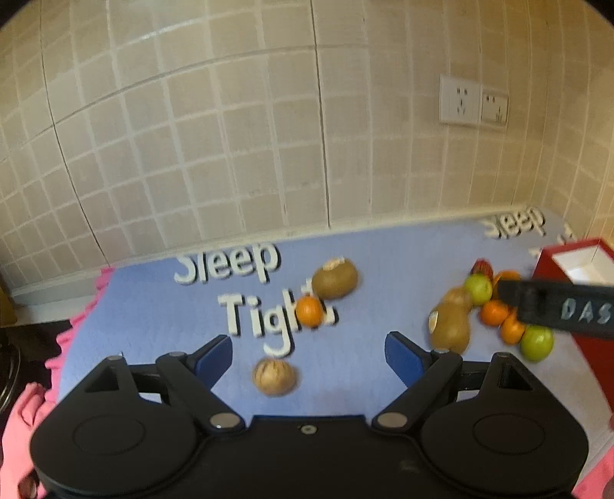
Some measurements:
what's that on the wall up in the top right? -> it's a set of white electrical sockets.
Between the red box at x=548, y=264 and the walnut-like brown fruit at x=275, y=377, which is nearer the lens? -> The walnut-like brown fruit sits closer.
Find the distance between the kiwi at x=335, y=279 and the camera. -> Roughly 15.0 inches from the viewpoint.
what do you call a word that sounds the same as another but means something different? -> it's called a homophone.
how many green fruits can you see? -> there are two green fruits.
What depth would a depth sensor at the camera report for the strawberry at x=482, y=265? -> I'd say 15.1 inches.
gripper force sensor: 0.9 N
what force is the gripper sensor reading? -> the gripper force sensor reads 0.9 N.
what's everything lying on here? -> a blue cloth with white lettering
